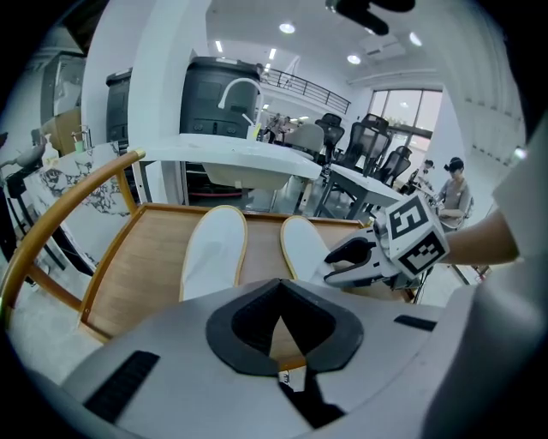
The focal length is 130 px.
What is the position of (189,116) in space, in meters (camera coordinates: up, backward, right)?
(0.664, -0.616, -0.564)

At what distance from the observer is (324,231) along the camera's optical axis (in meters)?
0.33

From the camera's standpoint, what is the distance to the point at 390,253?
0.393 ft

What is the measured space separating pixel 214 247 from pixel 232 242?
34 millimetres

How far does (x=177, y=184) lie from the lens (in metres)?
0.74

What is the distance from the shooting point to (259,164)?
15.49 inches

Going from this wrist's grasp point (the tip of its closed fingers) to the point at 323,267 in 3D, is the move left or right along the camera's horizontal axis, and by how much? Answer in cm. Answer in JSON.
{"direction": "right", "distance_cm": 8.3}

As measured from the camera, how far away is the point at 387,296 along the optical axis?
0.21 m

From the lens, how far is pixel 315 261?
0.783ft

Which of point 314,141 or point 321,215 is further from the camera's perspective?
point 314,141

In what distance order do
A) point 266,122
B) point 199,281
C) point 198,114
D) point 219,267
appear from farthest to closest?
point 266,122 > point 198,114 > point 219,267 > point 199,281

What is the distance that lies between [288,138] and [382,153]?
3.735 ft

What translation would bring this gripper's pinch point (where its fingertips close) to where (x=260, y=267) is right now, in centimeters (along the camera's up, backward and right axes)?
(-3.4, -11.0, -3.6)

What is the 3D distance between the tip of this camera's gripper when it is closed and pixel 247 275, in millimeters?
116

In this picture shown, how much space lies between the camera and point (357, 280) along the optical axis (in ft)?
0.54

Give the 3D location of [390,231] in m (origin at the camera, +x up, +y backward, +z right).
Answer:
(-0.017, -0.138, 0.152)

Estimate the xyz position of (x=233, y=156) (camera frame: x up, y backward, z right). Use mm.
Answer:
(188, -362, -131)

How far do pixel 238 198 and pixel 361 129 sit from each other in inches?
61.74

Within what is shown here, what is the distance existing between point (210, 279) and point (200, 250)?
56 millimetres

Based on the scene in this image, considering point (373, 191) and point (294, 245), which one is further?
point (373, 191)

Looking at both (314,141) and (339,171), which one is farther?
(314,141)

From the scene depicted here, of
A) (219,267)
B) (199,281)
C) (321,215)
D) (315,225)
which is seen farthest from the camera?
(321,215)

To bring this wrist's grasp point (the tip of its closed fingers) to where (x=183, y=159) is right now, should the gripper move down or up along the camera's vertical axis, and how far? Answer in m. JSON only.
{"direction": "up", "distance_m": 0.233}

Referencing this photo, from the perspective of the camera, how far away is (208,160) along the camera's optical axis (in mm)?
351

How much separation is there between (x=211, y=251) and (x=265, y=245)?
0.341 ft

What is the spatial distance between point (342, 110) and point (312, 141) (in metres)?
5.80

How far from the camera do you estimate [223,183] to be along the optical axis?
50.1 centimetres
